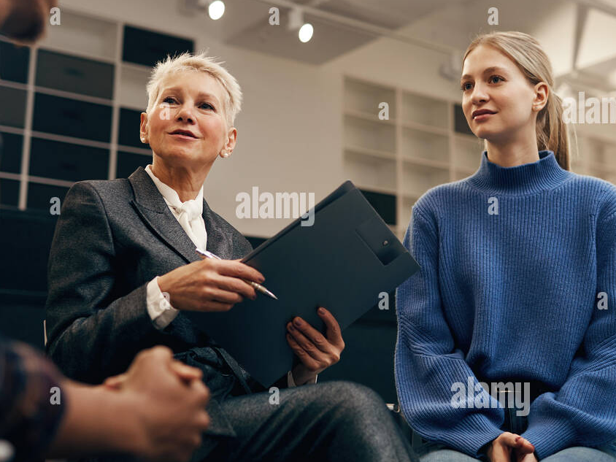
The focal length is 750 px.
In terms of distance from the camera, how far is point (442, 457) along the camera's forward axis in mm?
1596

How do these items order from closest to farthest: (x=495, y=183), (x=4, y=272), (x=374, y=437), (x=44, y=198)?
(x=374, y=437) → (x=495, y=183) → (x=4, y=272) → (x=44, y=198)

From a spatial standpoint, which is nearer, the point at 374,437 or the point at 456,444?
the point at 374,437

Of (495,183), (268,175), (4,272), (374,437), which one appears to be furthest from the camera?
(268,175)

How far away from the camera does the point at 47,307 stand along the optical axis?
1.53 meters

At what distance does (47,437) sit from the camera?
65 cm

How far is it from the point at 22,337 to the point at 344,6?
5235 millimetres

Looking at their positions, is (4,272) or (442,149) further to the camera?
(442,149)

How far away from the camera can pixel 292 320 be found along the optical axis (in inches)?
61.0

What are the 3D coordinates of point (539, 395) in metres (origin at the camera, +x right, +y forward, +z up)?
(0.52, 1.72, -0.37)

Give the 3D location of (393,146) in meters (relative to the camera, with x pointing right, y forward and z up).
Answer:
(0.94, 8.44, 0.94)

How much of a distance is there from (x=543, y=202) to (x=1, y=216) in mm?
1747

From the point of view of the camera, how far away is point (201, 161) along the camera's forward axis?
1.92 metres

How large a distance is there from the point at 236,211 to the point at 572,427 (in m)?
6.19

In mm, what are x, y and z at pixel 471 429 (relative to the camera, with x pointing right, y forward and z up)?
(356, 1652, -434)

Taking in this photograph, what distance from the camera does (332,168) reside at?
816 centimetres

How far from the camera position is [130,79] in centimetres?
703

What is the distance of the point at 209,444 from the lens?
1404 mm

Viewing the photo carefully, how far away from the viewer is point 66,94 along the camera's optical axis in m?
6.52

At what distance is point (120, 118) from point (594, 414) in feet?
19.3

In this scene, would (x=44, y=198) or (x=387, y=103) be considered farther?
(x=387, y=103)

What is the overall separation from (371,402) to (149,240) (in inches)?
23.5

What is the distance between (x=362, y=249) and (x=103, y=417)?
34.9 inches
